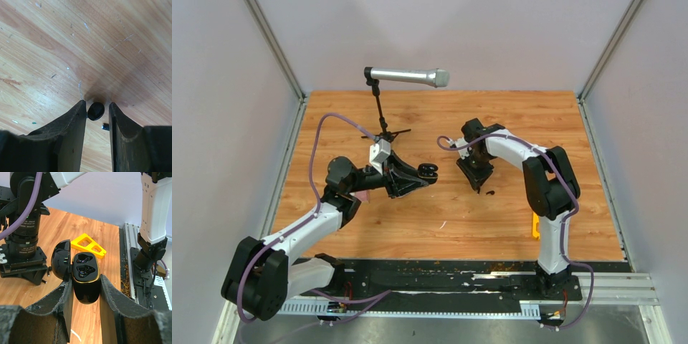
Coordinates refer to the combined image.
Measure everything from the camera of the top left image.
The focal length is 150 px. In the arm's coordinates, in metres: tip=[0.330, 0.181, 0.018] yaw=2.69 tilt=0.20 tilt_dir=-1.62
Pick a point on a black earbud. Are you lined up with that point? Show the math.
Black earbud: at (95, 111)
Going straight down, the gripper lands at: (97, 103)
Error right in the picture ~ -0.001 m
Error up in the picture ~ -0.005 m
Picture right, in the arm's axes = (cos(yaw), sin(yaw)) = (cos(2.69), sin(2.69)) = (-0.900, 0.436)
Picture up, in the arm's axes = (-sin(yaw), cos(yaw)) = (-0.436, -0.900)
Move = error right * picture right + error up * picture up = -0.001 * (-0.900, 0.436) + (-0.005) * (-0.436, -0.900) = (0.003, 0.004) m
Goal = tip + move = (0.330, 0.181) + (0.003, 0.004) = (0.333, 0.185) m
Length of the move = sqrt(0.003**2 + 0.004**2) = 0.005 m
Lined up (within 0.02 m)? 0.005 < 0.02, so yes
